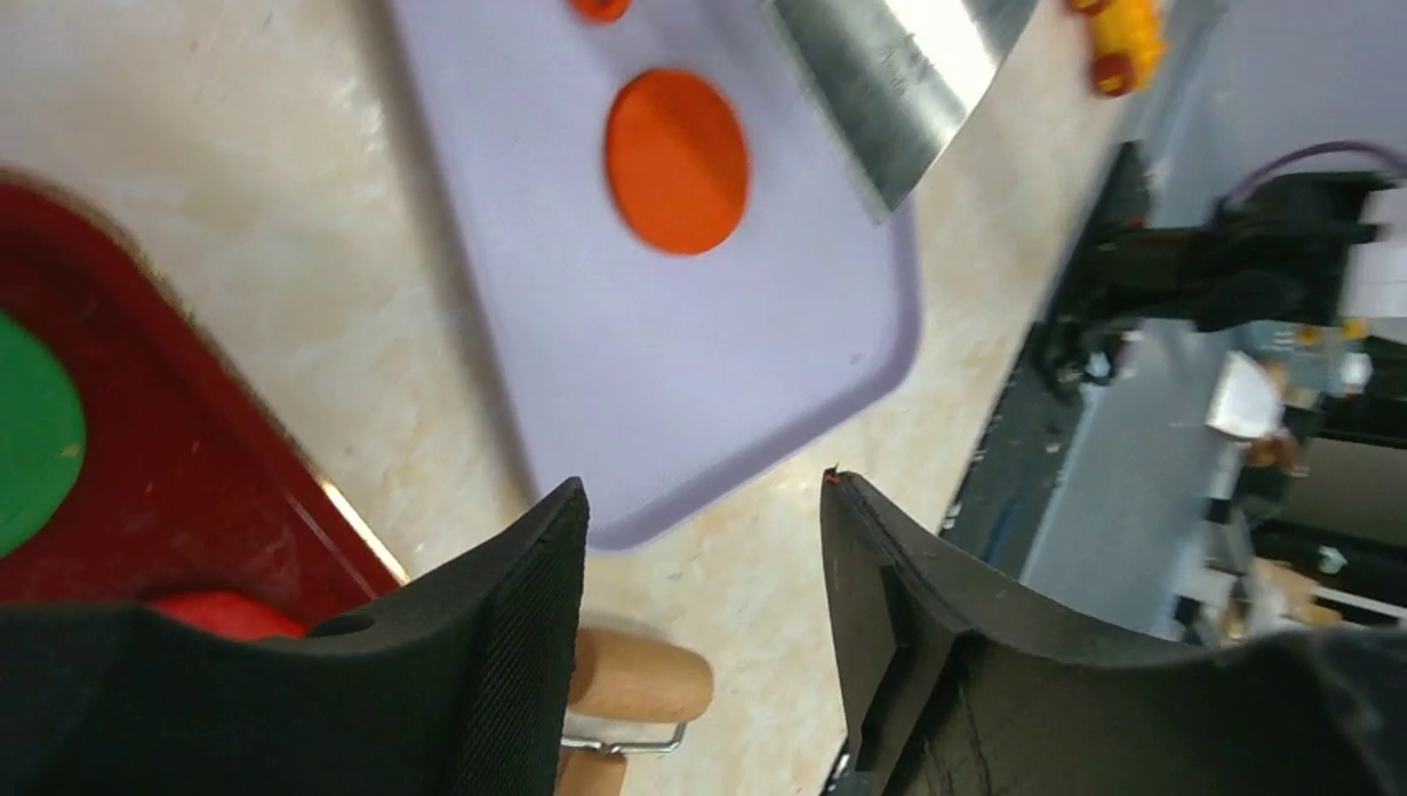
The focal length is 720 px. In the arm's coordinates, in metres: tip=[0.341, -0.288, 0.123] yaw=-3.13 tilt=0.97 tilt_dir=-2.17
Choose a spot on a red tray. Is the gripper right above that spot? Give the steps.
Red tray: pixel (198, 509)
Where the gripper would land: (501, 424)
Error right in the picture ≈ -0.083 m
Error up in the picture ≈ -0.012 m
Picture right, in the arm's axes = (cos(yaw), sin(yaw)) = (cos(-3.13), sin(-3.13)) = (-1.000, -0.012)
Picture up, in the arm's axes = (-sin(yaw), cos(yaw)) = (0.012, -1.000)
Move = error right × picture right + error up × picture up = -0.083 × (-1.000, -0.012) + (-0.012) × (0.012, -1.000) = (0.083, 0.013) m
Target = tip + move = (0.341, -0.288) + (0.083, 0.013) = (0.424, -0.275) m
Distance to move = √(0.083² + 0.013²) = 0.084 m
Lined up (within 0.02 m)? 0.084 ≥ 0.02, so no
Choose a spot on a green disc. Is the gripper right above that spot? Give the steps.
Green disc: pixel (42, 410)
Where the gripper would land: (501, 424)
Error right in the picture ≈ -0.108 m
Error up in the picture ≈ 0.016 m
Picture right, in the arm's axes = (cos(yaw), sin(yaw)) = (cos(-3.13), sin(-3.13)) = (-1.000, -0.012)
Picture up, in the arm's axes = (-sin(yaw), cos(yaw)) = (0.012, -1.000)
Move = error right × picture right + error up × picture up = -0.108 × (-1.000, -0.012) + 0.016 × (0.012, -1.000) = (0.108, -0.015) m
Target = tip + move = (0.341, -0.288) + (0.108, -0.015) = (0.449, -0.303) m
Distance to move = √(0.108² + (-0.015)²) = 0.109 m
Lined up (within 0.02 m)? 0.109 ≥ 0.02, so no
